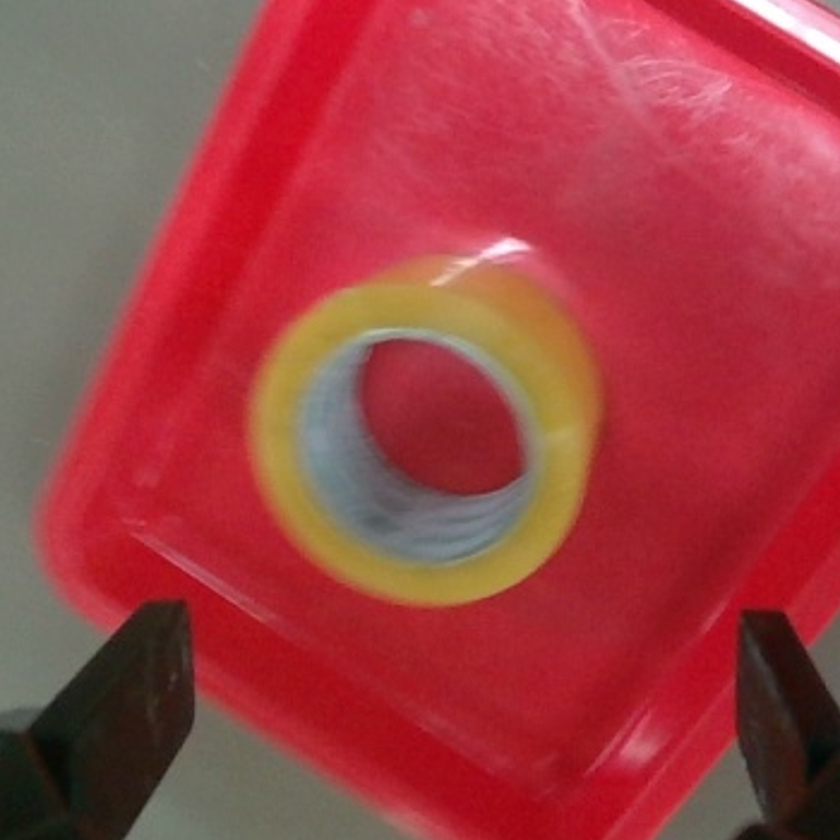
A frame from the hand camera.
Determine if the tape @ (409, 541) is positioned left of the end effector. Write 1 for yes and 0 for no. 1
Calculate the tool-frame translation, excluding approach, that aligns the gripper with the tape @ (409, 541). 3.1 cm left / 4.5 cm down
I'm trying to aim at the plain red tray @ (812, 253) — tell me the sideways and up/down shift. 10.7 cm right / 5.5 cm up
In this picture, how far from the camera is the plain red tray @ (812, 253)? 31.5 cm
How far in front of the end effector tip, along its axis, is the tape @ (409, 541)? 15.4 cm
